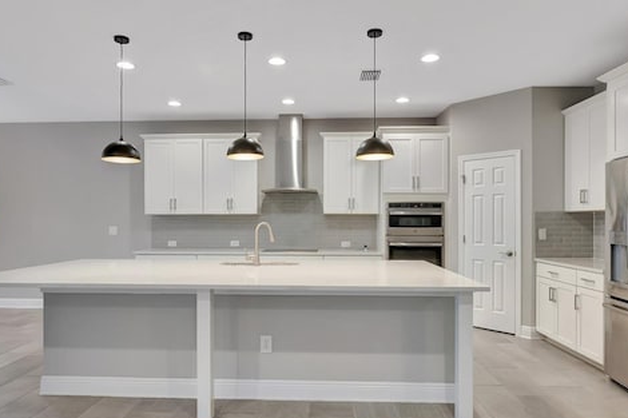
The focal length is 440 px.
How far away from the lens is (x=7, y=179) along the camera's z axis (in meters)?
6.26

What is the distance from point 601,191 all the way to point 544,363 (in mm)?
1714

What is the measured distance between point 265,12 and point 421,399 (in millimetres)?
2878

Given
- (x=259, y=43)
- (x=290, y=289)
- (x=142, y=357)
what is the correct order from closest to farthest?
(x=290, y=289)
(x=142, y=357)
(x=259, y=43)

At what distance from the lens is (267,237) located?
6.08 metres

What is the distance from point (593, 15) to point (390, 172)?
2.75 metres

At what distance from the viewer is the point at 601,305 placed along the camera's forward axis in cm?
363

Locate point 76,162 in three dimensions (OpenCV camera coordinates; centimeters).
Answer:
(-342, -67, 625)

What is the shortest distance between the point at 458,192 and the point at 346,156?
148 cm

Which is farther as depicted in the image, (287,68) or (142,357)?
(287,68)

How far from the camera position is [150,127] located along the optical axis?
20.4 feet

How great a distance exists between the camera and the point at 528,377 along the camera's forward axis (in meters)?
3.50

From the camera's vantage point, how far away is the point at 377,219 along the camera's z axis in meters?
6.06

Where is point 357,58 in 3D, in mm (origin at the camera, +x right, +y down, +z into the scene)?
(380, -1327, 3935)

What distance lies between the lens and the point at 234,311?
3.00 m

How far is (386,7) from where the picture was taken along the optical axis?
9.99 feet

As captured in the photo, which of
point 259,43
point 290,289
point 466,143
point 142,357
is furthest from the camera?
point 466,143

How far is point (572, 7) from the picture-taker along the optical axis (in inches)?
121

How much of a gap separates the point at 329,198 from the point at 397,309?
298 centimetres

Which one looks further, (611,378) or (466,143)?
(466,143)

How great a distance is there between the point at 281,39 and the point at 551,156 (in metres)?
3.16

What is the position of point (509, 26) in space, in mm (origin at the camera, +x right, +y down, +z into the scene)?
(1451, -1353, 3346)

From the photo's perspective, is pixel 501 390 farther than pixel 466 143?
No
